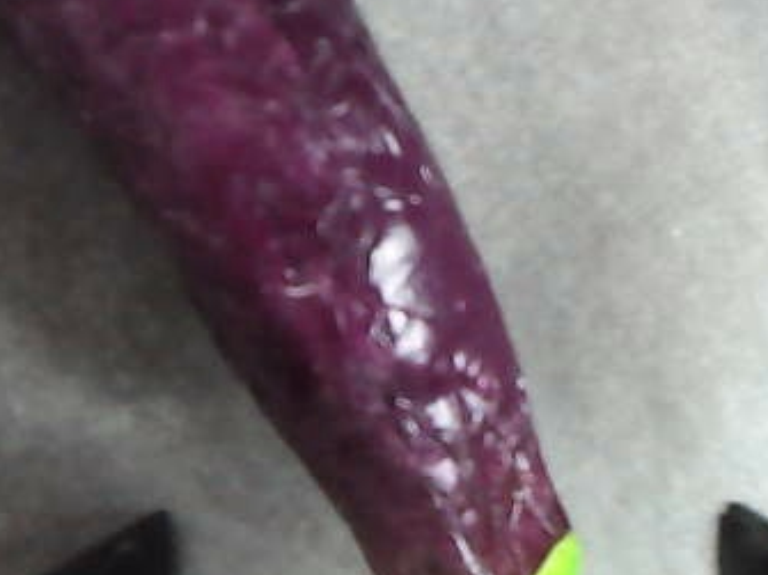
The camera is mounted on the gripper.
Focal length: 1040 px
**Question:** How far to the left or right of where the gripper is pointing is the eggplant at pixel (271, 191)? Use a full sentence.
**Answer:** Compared with the fingertips, the eggplant at pixel (271, 191) sits off to the side by 1.8 cm to the left.

